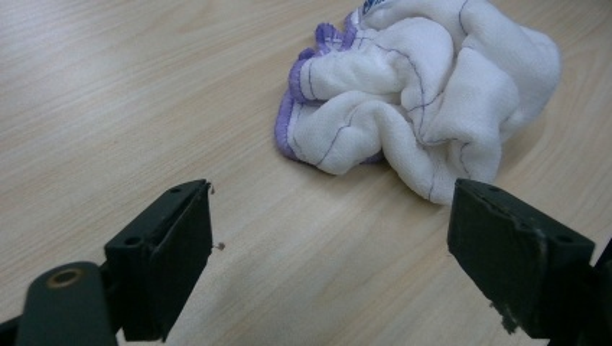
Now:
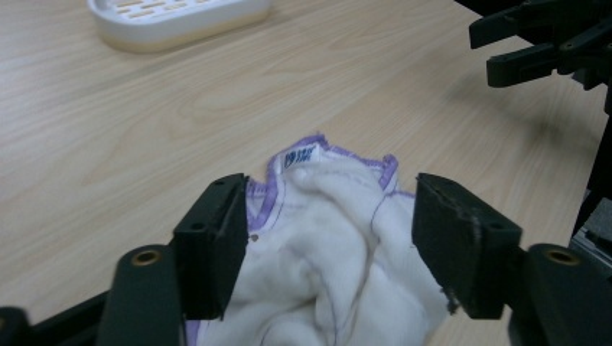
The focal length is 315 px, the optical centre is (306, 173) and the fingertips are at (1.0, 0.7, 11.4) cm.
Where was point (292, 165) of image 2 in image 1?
[371, 8]
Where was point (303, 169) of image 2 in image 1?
[382, 9]
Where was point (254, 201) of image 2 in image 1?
[334, 45]
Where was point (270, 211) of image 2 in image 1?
[351, 45]
